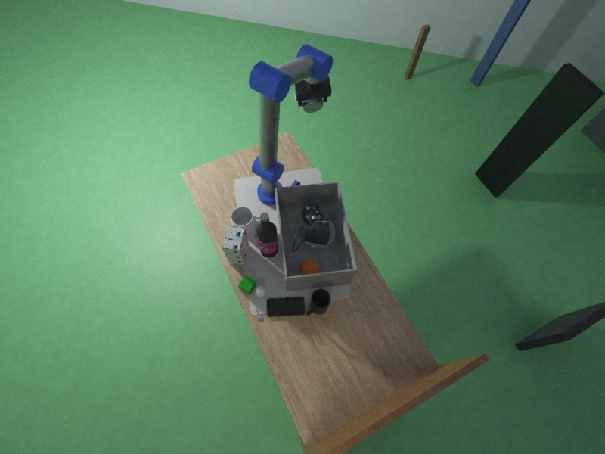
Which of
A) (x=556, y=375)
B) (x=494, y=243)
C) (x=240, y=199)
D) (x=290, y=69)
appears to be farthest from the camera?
(x=494, y=243)

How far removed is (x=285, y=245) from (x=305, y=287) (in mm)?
206

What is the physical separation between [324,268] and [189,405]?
1150 millimetres

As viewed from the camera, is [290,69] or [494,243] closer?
[290,69]

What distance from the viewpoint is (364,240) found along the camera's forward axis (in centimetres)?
239.4

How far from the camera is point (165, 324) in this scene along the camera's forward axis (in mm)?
2120

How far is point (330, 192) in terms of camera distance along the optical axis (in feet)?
5.001

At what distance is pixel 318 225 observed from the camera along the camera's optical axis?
55.94 inches

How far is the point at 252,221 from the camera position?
1502 millimetres

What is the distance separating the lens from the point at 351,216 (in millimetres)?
2467

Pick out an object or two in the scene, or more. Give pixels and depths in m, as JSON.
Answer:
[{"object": "mug", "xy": [319, 301], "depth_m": 1.417}, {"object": "phone", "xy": [285, 306], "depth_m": 1.399}, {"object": "bottle", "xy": [267, 237], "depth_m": 1.319}, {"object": "block", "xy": [247, 284], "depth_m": 1.390}]

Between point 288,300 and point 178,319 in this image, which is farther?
point 178,319

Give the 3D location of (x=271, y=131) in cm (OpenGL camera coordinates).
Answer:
(-10.7, 32.7, -123.2)

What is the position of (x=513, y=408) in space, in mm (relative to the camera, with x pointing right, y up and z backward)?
(1160, -998, -1981)

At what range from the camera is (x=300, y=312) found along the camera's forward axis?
54.77 inches

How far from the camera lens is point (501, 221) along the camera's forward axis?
2486mm

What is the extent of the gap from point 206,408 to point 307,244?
3.697ft

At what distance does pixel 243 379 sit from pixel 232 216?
101.9 centimetres
